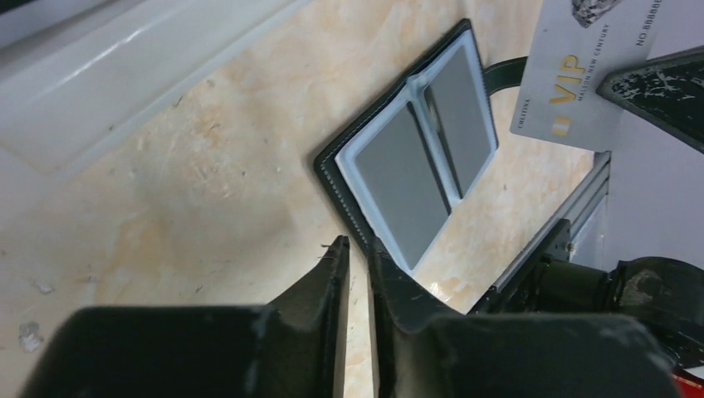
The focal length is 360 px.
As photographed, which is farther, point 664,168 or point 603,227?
point 603,227

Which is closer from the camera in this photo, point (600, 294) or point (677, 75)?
point (677, 75)

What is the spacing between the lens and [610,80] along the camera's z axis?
183mm

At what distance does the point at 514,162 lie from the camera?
0.326 meters

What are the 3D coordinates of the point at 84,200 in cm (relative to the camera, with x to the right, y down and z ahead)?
(-8.5, 0.0, 11.0)

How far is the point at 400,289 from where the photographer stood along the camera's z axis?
9.0 cm

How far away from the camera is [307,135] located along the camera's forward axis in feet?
0.540

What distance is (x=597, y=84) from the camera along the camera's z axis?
0.192m

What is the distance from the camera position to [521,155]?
336 millimetres

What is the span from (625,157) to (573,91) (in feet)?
1.551

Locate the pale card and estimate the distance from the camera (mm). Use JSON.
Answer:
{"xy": [581, 70], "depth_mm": 193}

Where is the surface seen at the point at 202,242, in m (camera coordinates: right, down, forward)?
(-0.060, 0.017, 0.138)

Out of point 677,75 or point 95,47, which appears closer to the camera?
point 95,47

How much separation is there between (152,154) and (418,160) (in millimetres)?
135

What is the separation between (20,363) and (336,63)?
6.22 inches

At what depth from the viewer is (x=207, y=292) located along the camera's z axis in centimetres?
14.2

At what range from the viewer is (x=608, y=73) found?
7.35 inches
